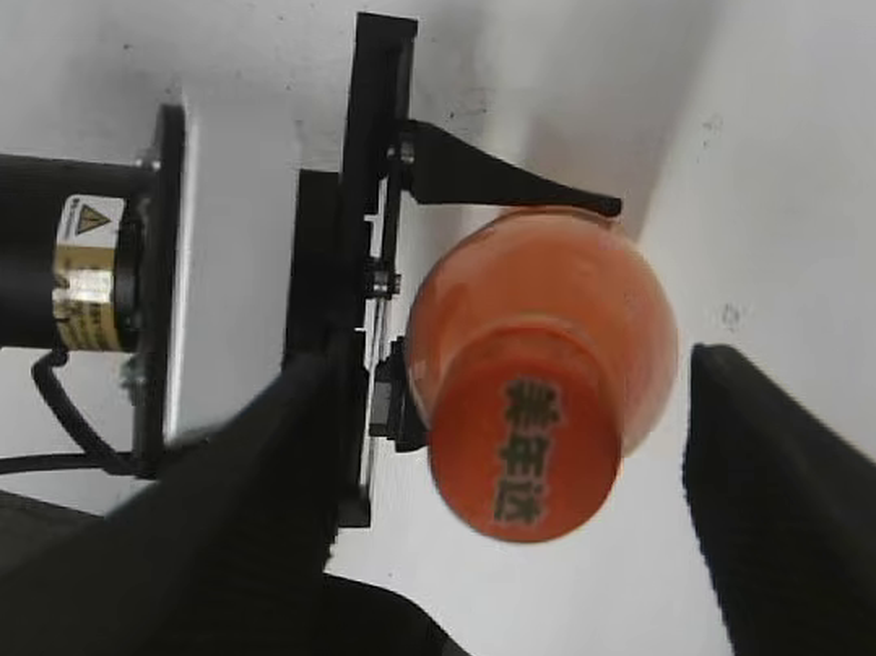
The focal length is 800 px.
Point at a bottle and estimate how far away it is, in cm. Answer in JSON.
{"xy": [540, 353], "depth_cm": 11.0}
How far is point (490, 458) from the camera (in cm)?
10.8
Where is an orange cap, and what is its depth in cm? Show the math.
Pixel: (525, 437)
Opposite edges: (525, 328), (525, 541)
Size in the image = 541 - 328 = 213 px
True size ≈ 2.9 cm
Distance from the camera = focal length · true size / size in the image = 800 · 2.9 / 213 = 10.9 cm
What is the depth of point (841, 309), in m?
0.348
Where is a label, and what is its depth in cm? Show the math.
Pixel: (88, 228)
Opposite edges: (86, 349), (89, 197)
Size in the image = √((89 - 86)² + (349 - 197)²) = 152 px
True size ≈ 4.2 cm
Distance from the camera = focal length · true size / size in the image = 800 · 4.2 / 152 = 22.1 cm
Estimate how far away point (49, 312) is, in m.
0.211
